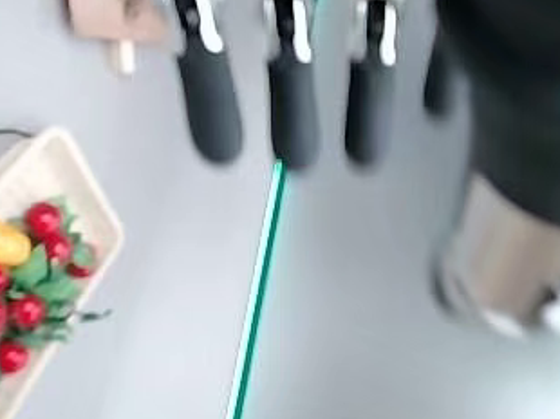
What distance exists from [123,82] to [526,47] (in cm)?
103.9

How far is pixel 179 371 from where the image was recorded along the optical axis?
1.209 m

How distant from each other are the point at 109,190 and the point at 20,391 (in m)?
0.345

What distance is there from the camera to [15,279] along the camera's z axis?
0.883 metres

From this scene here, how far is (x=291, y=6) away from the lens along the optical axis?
0.532 feet

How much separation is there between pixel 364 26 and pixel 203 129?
5.8 centimetres

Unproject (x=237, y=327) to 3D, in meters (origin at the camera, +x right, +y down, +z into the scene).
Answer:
(-0.098, 0.285, 1.387)

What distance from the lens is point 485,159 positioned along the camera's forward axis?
11.1 centimetres

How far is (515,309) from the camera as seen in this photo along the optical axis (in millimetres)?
137

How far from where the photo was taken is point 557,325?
5.33 inches

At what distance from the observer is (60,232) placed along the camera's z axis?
0.932 meters

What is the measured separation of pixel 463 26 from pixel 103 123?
3.281 ft

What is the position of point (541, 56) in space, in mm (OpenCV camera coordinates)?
(41, -24, 85)

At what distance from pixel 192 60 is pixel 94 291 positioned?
0.930 meters

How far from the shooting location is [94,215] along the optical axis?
100.1 centimetres

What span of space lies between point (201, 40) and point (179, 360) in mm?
1118

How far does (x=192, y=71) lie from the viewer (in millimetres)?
161

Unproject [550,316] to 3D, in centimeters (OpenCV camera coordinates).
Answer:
(6.7, 2.7, 13.3)
